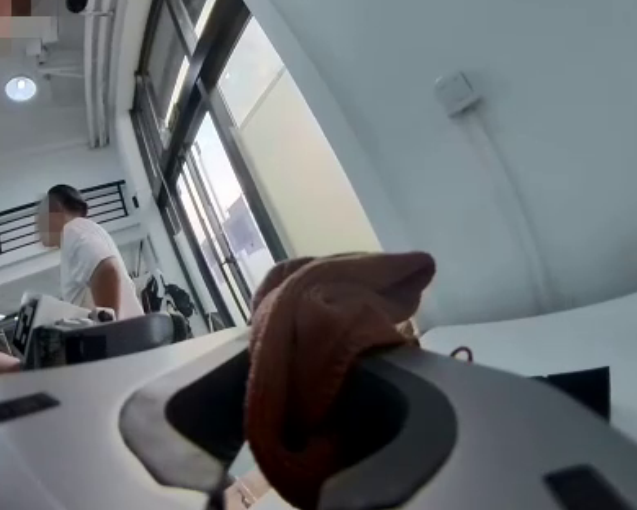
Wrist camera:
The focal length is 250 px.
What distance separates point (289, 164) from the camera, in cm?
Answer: 127 cm
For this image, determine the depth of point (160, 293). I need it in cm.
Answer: 284 cm
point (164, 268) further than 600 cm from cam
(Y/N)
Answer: N
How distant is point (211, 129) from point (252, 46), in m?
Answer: 0.72 m
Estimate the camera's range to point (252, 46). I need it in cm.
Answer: 111 cm
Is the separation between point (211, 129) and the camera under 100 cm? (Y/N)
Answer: N
